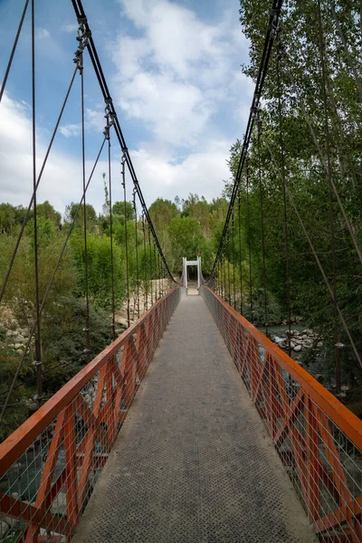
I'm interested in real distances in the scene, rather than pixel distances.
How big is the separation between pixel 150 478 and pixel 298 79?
621 centimetres

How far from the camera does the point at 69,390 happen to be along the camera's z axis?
1.44m

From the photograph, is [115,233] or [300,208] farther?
[115,233]

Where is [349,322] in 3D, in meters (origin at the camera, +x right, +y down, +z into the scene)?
(2.16, 0.66, 4.80)

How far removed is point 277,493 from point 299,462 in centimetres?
15

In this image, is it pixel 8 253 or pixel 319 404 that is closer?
pixel 319 404

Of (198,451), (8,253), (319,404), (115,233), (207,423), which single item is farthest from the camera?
(115,233)

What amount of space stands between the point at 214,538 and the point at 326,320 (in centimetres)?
446

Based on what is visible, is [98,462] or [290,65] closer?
[98,462]

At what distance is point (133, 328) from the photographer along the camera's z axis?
118 inches

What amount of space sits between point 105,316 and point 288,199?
6.16 meters

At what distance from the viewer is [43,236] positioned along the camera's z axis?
1240 cm

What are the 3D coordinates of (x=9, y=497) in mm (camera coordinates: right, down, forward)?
(-447, 589, 977)

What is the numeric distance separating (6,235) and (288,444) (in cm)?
1051

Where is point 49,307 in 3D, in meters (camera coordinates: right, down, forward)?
(-3.05, 0.83, 8.69)

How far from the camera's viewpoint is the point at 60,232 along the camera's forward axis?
42.1 ft

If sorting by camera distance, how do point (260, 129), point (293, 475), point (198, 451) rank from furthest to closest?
point (260, 129) > point (198, 451) > point (293, 475)

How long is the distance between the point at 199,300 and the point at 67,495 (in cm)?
1542

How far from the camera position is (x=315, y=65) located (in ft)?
19.7

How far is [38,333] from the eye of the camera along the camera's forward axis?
1779mm

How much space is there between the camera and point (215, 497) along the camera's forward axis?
155cm

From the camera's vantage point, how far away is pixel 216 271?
17188 millimetres

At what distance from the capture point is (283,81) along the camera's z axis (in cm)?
636
